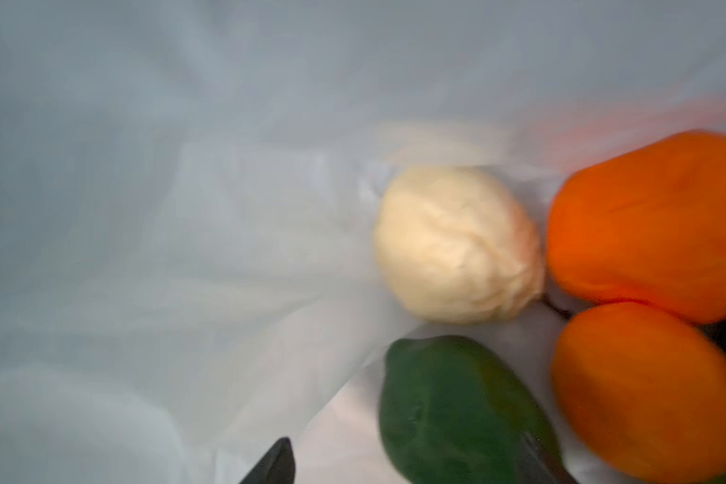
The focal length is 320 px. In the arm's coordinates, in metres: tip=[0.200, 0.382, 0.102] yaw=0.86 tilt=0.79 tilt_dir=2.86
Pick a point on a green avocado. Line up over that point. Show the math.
Green avocado: at (469, 442)
Going straight down, the gripper lands at: (425, 429)
Offset right in the image ≈ 0.016 m
Offset up in the image ≈ -0.003 m
Image right, in the arm's axes = (cos(yaw), sin(yaw)) = (cos(0.86), sin(0.86)) = (0.652, 0.758)
Image up, in the arm's axes = (-sin(yaw), cos(yaw)) = (-0.758, 0.652)
Move = offset right × image right + offset up × image up = 0.016 × (0.652, 0.758) + (-0.003) × (-0.758, 0.652) = (0.013, 0.010) m
Goal = tip + move = (0.200, 0.382) + (0.013, 0.010) = (0.213, 0.392) m
Length of the move = √(0.013² + 0.010²) = 0.016 m
Lined up before the move (within 0.02 m)? 0.016 < 0.02, so yes
